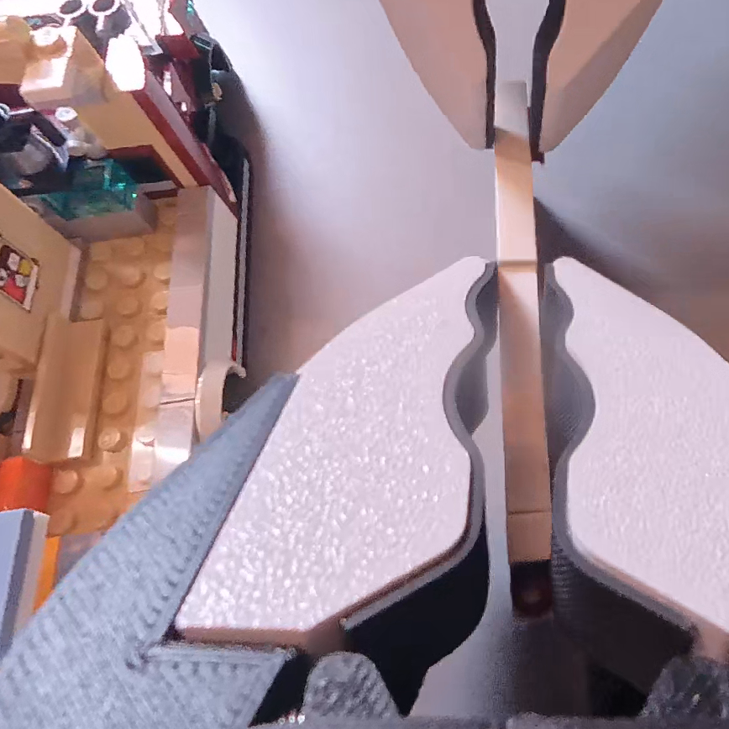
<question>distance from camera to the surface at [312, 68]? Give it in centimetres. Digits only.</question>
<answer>22.2</answer>
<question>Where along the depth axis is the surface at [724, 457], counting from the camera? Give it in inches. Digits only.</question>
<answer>3.0</answer>
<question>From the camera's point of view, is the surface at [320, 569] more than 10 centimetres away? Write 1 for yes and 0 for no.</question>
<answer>0</answer>
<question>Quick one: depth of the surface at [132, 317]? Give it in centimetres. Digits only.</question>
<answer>17.6</answer>
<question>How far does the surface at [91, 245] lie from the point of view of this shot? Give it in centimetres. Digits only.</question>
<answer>18.6</answer>
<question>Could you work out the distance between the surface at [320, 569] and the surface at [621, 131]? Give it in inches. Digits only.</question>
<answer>6.5</answer>
